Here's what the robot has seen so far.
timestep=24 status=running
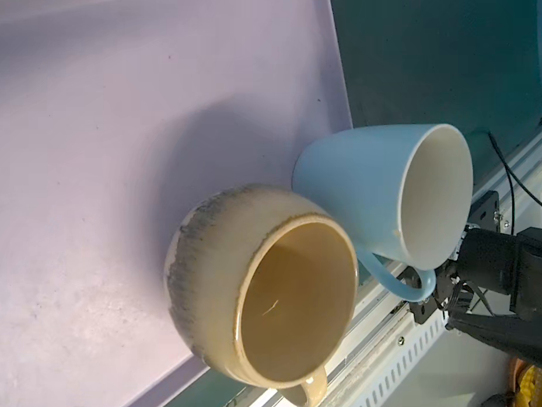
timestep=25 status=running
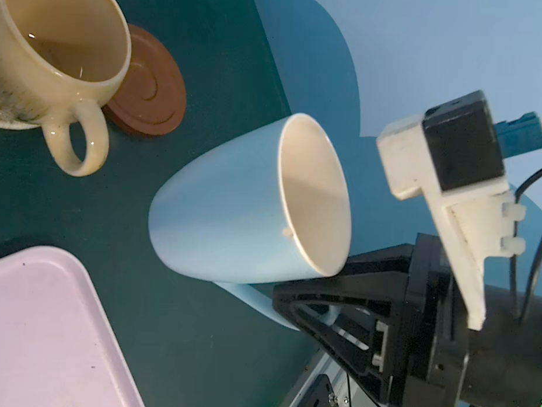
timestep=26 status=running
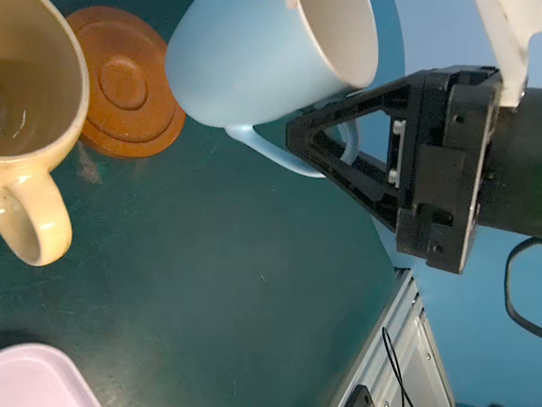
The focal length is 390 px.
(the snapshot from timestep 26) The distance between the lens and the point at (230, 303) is 36.0 cm.
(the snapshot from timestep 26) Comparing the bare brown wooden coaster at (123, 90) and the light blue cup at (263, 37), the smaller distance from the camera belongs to the light blue cup.
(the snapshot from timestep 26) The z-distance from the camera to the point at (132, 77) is 30.8 cm.
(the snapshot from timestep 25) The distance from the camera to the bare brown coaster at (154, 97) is 40.1 cm.
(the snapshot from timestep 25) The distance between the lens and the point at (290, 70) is 63.0 cm.
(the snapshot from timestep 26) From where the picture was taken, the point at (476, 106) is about 12.7 cm away.
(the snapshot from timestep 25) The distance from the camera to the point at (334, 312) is 22.6 cm.
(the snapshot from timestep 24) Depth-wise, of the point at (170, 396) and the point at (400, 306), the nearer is the point at (170, 396).
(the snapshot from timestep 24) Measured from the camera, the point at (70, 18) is 19.4 cm away.
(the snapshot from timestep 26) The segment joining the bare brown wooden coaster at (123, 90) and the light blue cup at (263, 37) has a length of 16.9 cm.
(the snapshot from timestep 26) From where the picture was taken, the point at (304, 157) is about 21.2 cm away.
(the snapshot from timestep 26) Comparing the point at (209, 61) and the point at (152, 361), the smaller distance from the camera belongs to the point at (209, 61).
